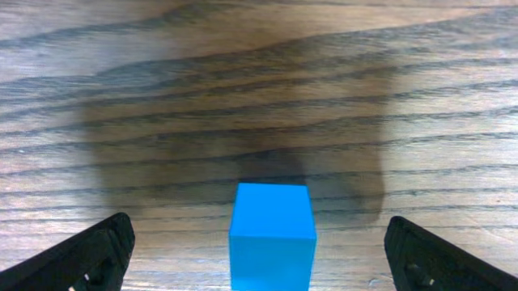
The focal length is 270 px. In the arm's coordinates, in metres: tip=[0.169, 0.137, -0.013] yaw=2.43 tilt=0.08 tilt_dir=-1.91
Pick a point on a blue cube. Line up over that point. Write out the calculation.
Blue cube: pixel (273, 230)
Where the gripper would land: (258, 229)
Offset right in the image ~ 0.005 m
Offset up in the image ~ 0.015 m
Image right, in the arm's axes = (cos(yaw), sin(yaw)) = (cos(2.43), sin(2.43)) = (-0.757, 0.653)
Image up, in the arm's axes = (-sin(yaw), cos(yaw)) = (-0.653, -0.757)
Move = offset right * image right + offset up * image up = 0.005 * (-0.757, 0.653) + 0.015 * (-0.653, -0.757) = (-0.014, -0.008) m
Goal = tip + move = (0.169, 0.137) + (-0.014, -0.008) = (0.155, 0.129) m
Distance to move = sqrt((-0.014)**2 + (-0.008)**2) = 0.016 m
Lined up before the move (within 0.02 m)? 0.016 < 0.02, so yes
